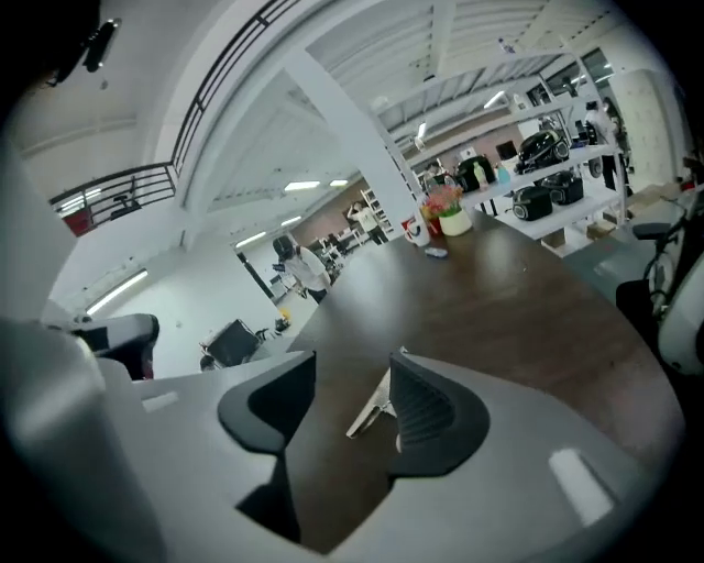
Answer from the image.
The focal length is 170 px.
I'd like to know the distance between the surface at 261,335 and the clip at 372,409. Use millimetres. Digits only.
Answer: 3547
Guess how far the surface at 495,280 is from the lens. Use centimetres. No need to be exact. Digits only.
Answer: 30
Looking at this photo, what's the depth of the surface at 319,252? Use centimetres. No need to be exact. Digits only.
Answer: 480
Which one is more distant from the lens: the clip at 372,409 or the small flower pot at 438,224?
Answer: small flower pot
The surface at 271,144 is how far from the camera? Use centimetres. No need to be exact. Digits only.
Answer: 179
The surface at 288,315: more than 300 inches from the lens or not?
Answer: nope
